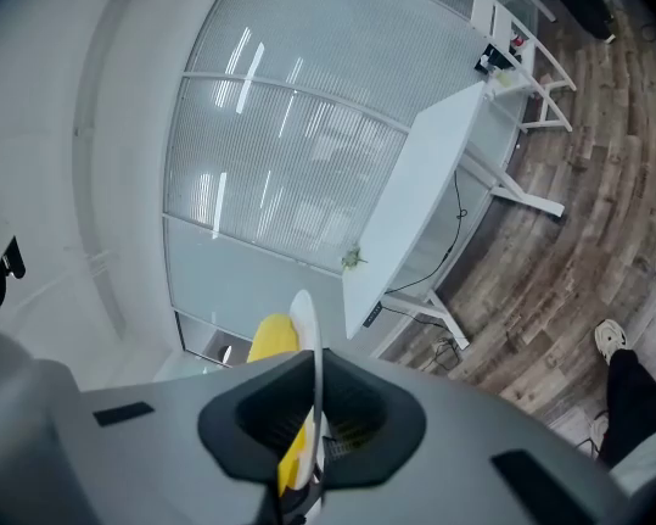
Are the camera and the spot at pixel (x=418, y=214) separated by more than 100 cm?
No.
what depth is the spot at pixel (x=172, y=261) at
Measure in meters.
1.407 m.
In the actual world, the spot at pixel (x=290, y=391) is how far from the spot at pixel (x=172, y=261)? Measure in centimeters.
Close to 197.3 cm.
